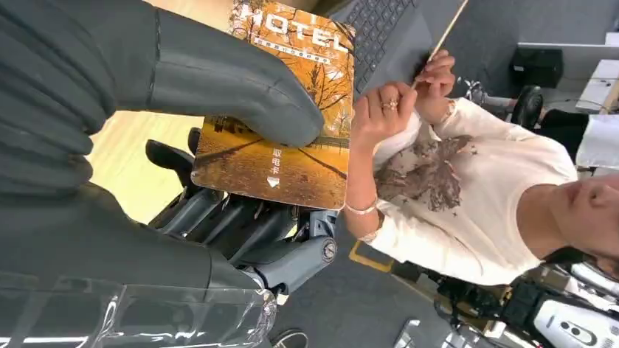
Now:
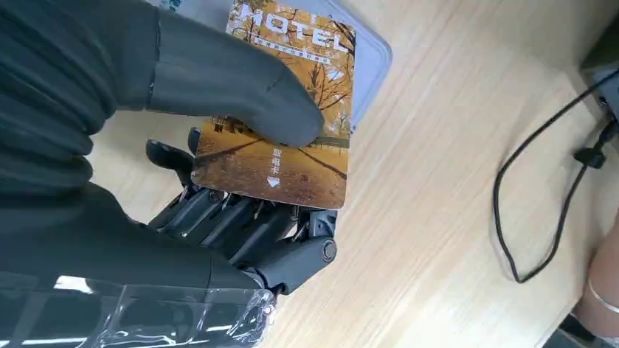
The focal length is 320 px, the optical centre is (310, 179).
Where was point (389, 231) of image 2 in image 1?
[156, 138]
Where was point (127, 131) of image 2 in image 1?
out of view
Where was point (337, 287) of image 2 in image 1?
[112, 183]
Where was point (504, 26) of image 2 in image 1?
out of view
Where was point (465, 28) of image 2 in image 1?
out of view
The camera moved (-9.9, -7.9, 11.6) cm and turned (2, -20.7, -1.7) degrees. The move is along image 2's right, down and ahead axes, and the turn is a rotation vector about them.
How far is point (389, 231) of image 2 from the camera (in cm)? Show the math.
Match in image 1: (156, 138)
Lens distortion: small
With the camera's turn undone = (156, 138) rotated by (-2, 20.7, 1.7) degrees = (283, 150)
Disparity in x = 283 - 389 = -106 px
Pixels from centre = 283 - 310 = -27 px
Depth = (focal length * move right - pixels from centre * move ahead) / disparity = (320 * (-9.9) - (-27) * 11.6) / (-106) = (-3168 - (-313.2)) / (-106) = -2854.8 / (-106) = 26.9 cm
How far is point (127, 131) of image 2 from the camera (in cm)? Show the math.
Match in image 1: out of view, so can't triangulate
Estimated depth ≈ 17.6 cm
